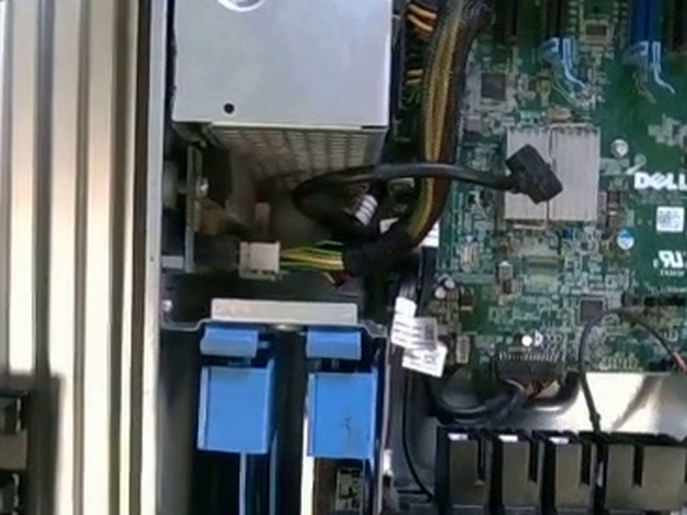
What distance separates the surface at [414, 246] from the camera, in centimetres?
29.7 centimeters
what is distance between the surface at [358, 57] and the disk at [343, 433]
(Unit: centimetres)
11.0 centimeters
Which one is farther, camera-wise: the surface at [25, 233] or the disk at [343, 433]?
the surface at [25, 233]
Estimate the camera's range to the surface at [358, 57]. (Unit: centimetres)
21.6 centimeters
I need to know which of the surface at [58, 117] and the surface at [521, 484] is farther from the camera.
the surface at [58, 117]
